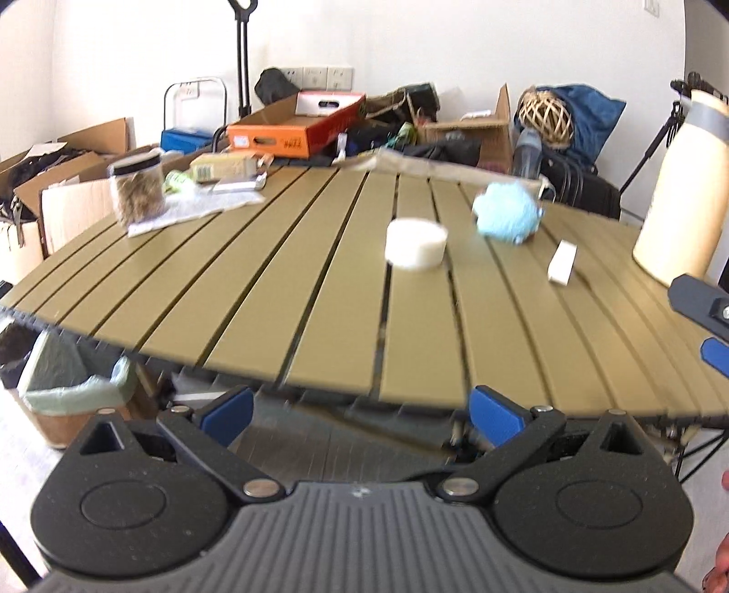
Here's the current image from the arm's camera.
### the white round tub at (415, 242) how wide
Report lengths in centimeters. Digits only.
6.0

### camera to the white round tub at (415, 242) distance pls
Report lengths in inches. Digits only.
12.7

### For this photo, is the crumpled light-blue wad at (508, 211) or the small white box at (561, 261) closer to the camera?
small white box

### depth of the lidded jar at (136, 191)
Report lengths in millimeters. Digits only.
391

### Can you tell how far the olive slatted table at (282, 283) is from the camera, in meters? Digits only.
0.298

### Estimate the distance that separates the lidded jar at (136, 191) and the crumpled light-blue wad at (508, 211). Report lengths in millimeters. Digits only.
514

